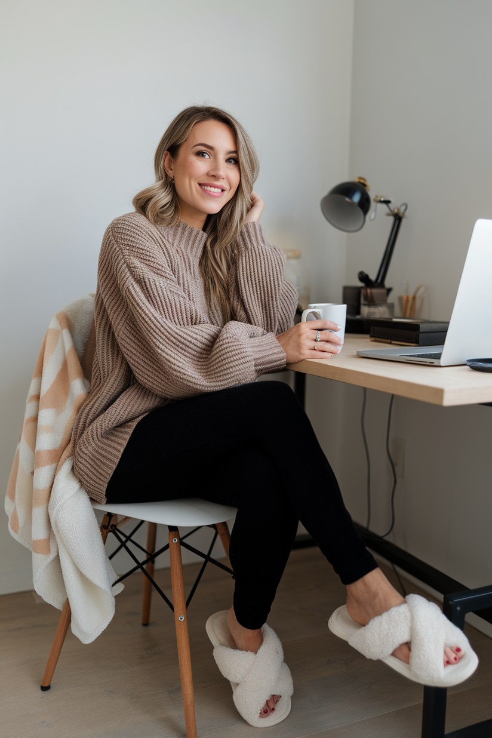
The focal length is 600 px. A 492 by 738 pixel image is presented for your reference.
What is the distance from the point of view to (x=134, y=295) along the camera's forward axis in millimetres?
1164

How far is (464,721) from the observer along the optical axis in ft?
3.90

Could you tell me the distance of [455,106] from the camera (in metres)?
1.56

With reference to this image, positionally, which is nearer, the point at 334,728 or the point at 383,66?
the point at 334,728

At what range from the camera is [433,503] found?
66.4 inches

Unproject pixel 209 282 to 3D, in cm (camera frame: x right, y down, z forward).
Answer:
(-8, -20, 138)

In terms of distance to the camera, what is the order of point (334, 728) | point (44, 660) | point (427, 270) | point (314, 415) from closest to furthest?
1. point (334, 728)
2. point (44, 660)
3. point (427, 270)
4. point (314, 415)

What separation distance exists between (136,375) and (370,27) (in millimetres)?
1412

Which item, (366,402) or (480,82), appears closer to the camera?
(480,82)

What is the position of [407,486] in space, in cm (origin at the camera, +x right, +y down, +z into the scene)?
(48, 35, 179)

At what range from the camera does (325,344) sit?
3.77 feet

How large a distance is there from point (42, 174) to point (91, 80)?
0.29 metres

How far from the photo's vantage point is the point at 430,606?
944 millimetres

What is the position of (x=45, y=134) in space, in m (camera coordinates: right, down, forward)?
(-0.54, -0.63, 1.62)

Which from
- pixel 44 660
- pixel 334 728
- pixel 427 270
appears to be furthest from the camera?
pixel 427 270

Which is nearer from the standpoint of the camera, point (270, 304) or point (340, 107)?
point (270, 304)

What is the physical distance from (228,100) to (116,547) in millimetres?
1388

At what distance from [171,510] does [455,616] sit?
532 mm

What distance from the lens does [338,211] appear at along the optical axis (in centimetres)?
169

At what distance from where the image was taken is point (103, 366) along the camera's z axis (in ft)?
4.13

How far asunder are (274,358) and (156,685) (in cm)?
77

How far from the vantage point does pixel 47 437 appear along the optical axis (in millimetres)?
1211

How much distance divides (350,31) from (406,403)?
122 centimetres
